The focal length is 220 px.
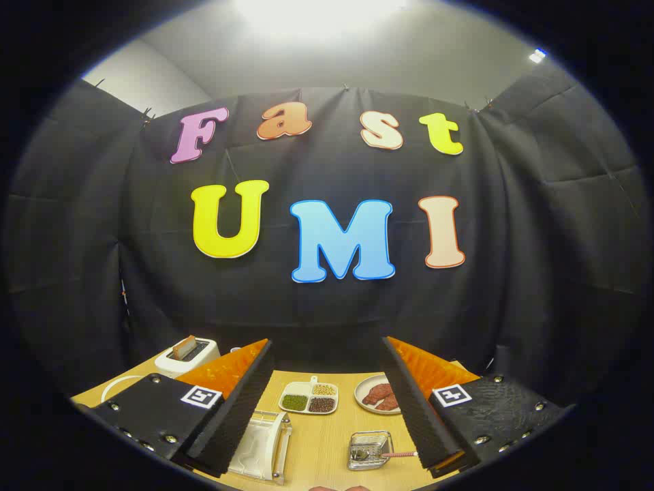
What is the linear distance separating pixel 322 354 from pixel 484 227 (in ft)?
2.74

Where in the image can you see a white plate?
(253, 446)

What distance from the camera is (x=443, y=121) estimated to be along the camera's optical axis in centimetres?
77.9

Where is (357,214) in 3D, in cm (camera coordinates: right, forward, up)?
(10.2, 74.3, 12.1)

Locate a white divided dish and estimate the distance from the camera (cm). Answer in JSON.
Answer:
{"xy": [308, 397], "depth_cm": 48.7}

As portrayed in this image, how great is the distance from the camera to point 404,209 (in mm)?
751

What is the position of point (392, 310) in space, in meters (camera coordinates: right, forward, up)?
(0.228, 0.730, -0.260)

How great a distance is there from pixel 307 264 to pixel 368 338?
37.3 cm

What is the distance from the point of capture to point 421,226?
0.75 m

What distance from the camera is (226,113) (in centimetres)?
76.7

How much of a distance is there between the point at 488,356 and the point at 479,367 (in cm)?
7.0

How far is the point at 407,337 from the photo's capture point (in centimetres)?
72.3

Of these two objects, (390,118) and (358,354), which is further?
(390,118)

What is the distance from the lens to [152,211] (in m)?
0.73

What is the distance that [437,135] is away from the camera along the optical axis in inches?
30.48

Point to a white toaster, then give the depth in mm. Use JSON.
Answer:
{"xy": [191, 358], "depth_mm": 432}

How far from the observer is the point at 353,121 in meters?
0.77

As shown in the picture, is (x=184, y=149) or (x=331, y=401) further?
(x=184, y=149)

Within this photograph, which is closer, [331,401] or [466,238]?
[331,401]

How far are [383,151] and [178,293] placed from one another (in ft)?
3.32

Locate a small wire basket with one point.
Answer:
[370,450]

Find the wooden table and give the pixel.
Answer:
(325, 446)
